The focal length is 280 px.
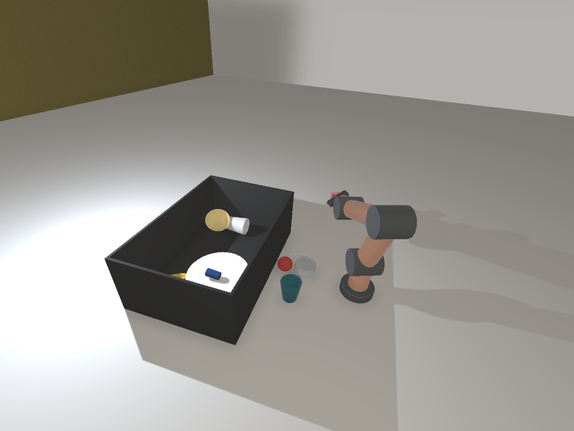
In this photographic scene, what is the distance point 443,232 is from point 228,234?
1062mm

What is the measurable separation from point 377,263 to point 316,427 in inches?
19.17

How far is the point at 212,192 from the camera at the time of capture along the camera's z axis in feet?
4.34

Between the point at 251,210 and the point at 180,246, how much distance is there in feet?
1.15

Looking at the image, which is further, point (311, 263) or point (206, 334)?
point (311, 263)

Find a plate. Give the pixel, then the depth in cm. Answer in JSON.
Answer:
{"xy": [220, 264], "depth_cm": 99.0}

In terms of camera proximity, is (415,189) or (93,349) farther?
(415,189)

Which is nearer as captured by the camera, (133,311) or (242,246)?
(133,311)

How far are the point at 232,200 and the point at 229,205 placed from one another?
3.8 centimetres

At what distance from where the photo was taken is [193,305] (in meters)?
0.80

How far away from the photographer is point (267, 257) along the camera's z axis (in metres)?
1.00

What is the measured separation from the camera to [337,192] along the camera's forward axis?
130.2 cm

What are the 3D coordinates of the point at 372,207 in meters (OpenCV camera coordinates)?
(0.238, -0.021, 0.776)

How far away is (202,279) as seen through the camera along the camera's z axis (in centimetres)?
93.1

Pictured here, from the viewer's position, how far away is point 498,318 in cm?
98.3

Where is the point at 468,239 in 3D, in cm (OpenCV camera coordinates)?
(88.9, 11.7, 136.8)

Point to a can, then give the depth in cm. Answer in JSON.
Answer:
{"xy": [305, 267], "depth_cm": 108.5}

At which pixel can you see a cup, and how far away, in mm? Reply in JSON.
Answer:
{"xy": [238, 225], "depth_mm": 1242}

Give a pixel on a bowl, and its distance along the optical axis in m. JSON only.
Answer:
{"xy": [217, 220], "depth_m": 1.258}

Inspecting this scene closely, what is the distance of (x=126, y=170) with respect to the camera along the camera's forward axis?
5.770 feet

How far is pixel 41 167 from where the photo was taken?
1.73 metres
